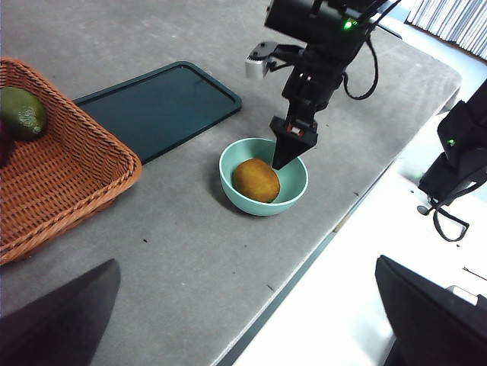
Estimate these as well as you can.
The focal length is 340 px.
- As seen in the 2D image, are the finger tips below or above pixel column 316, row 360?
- In the 2D image, the finger tips are above pixel column 316, row 360.
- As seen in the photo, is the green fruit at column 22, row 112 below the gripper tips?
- No.
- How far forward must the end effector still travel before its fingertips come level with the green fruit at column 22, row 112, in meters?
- Roughly 0.325 m ahead of the tips.
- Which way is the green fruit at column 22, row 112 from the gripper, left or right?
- That's left.
